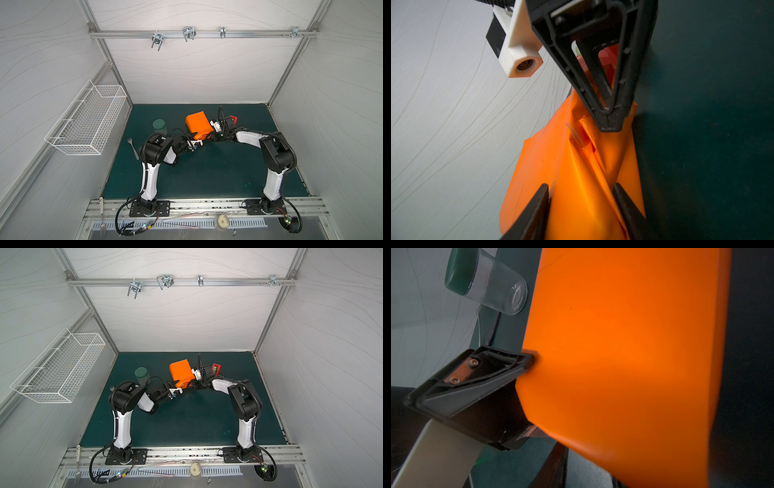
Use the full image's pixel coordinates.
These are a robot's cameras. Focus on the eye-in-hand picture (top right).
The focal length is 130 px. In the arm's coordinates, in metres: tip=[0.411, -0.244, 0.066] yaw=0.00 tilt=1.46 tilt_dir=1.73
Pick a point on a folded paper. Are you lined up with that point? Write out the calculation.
Folded paper: at (577, 166)
Where the gripper would land if lowered straight down: (634, 212)
Error right in the picture ≈ 0.027 m, ignoring height (the point only appears left of the landing spot because of the viewpoint)
Error up in the picture ≈ -0.003 m
Picture right, in the arm's axes = (cos(yaw), sin(yaw)) = (cos(0.00), sin(0.00)) = (1.000, 0.000)
Picture up, in the arm's axes = (-sin(yaw), cos(yaw)) = (0.000, 1.000)
Move = error right × picture right + error up × picture up = 0.027 × (1.000, 0.000) + (-0.003) × (0.000, 1.000) = (0.027, -0.003) m
Target = tip + move = (0.411, -0.244) + (0.027, -0.003) = (0.438, -0.247) m
Distance to move = √(0.027² + (-0.003)²) = 0.027 m
Lined up (within 0.02 m)? 0.027 ≥ 0.02, so no
